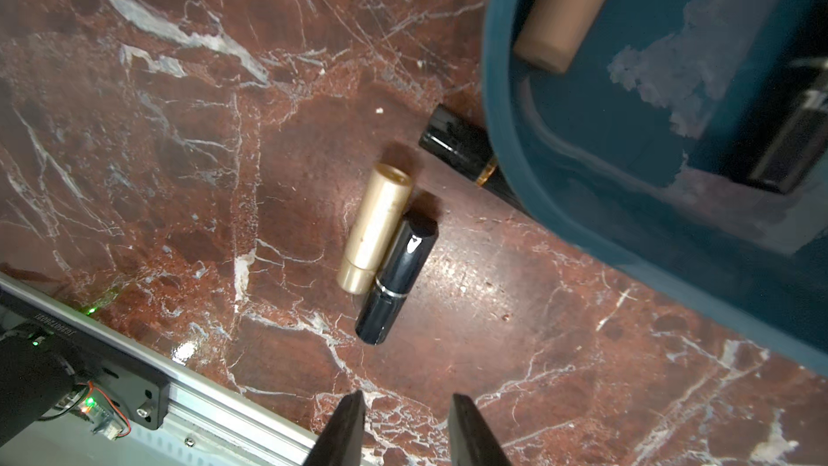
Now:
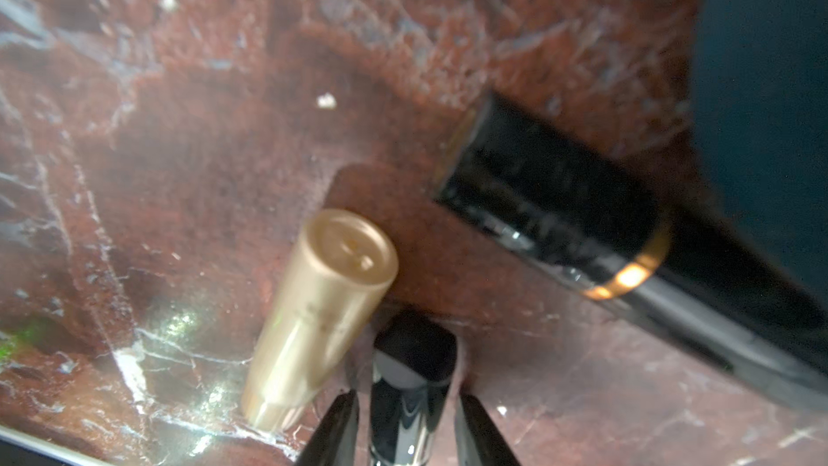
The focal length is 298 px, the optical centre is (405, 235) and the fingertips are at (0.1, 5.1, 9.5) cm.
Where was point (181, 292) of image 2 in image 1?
[290, 211]
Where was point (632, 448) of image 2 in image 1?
[540, 315]
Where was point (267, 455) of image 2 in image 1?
[314, 347]
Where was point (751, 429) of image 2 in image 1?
[598, 293]
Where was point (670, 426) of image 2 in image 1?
[556, 294]
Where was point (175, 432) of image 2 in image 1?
[254, 329]
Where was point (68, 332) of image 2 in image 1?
[212, 244]
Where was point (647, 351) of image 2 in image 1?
[530, 238]
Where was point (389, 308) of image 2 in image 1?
[407, 208]
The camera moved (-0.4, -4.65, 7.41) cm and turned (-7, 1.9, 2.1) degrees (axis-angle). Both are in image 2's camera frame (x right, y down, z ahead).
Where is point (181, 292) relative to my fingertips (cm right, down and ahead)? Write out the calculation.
Match in image 1: (290, 211)
Lens distortion: small
Without the rotation = (290, 211) rotated by (7, -1.9, -2.1) degrees = (275, 178)
Shift in y = 178 - 292 = -114 px
Pixels from centre = 178 - 235 = -57 px
Depth = (focal length * move down - pixels from centre * move ahead) / shift = (298 * (-4.65) - (-57) * 7.41) / (-114) = (-1385.7 - (-422.37)) / (-114) = -963.33 / (-114) = 8.5 cm
Right of the camera = (x - centre x) * depth / focal length = (181 - 405) * 8.5 / 298 = -6.4 cm
Down from the camera = (y - centre y) * depth / focal length = (292 - 235) * 8.5 / 298 = 1.6 cm
Offset = (right, down, depth) - fingertips = (-6.4, 1.6, 8.5) - (0.1, 5.1, 9.5) = (-6.5, -3.5, -1.0) cm
Would the fingertips close on that exact spot? no
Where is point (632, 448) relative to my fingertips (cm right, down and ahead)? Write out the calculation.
Match in image 1: (540, 315)
Lens distortion: small
Without the rotation = (540, 315) rotated by (7, -1.9, -2.1) degrees = (527, 272)
Shift in y = 272 - 448 = -176 px
Pixels from centre = 272 - 235 = 37 px
Depth = (focal length * move down - pixels from centre * move ahead) / shift = (298 * (-4.65) - 37 * 7.41) / (-176) = (-1385.7 - 274.17) / (-176) = -1659.87 / (-176) = 9.4 cm
Right of the camera ~ 7.2 cm
Down from the camera ~ 6.3 cm
Offset = (right, down, depth) - fingertips = (7.2, 6.3, 9.4) - (0.1, 5.1, 9.5) = (7.1, 1.2, -0.1) cm
Would the fingertips close on that exact spot? no
